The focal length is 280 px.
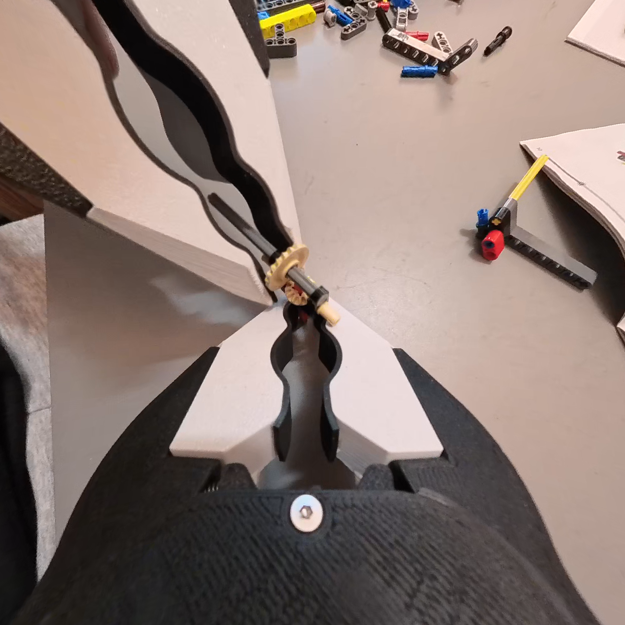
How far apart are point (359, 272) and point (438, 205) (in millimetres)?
68

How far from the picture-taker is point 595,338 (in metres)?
0.150

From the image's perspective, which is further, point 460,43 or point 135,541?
point 460,43

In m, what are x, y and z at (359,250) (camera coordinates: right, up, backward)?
(0.028, 0.036, -0.165)

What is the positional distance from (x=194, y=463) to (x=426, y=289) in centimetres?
14.1

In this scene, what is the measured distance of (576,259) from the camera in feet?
0.538

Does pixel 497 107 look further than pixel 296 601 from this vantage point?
Yes

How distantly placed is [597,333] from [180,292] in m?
0.228

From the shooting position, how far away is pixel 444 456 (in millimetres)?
63

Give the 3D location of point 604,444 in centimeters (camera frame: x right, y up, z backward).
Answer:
(14.0, -6.4, -13.5)

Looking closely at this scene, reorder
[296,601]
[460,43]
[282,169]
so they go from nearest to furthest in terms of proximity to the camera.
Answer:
1. [296,601]
2. [282,169]
3. [460,43]

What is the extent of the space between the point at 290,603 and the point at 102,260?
0.609 ft

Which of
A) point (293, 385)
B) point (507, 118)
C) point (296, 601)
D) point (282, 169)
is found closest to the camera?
point (296, 601)

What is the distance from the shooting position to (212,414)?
7.0 cm

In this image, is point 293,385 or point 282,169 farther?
point 293,385

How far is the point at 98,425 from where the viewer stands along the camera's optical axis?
0.134m

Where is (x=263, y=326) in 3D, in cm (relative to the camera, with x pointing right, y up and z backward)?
(-1.9, -0.6, -10.4)

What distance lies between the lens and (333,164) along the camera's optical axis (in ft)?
0.602

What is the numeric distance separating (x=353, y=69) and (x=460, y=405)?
242 mm

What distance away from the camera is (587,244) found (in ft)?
0.548

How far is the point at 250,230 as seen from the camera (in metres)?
0.103

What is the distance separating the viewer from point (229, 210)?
107mm

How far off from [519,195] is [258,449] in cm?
18.1
